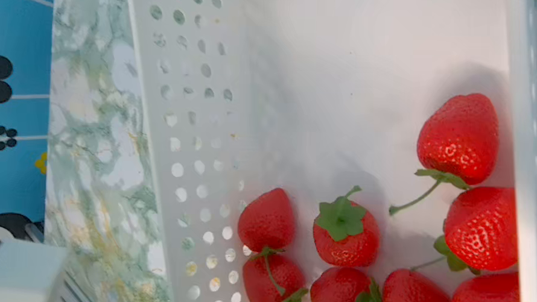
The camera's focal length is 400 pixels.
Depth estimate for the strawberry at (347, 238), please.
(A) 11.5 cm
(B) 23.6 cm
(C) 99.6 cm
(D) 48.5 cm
B
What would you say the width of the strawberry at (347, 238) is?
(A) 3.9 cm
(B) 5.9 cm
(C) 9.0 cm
A
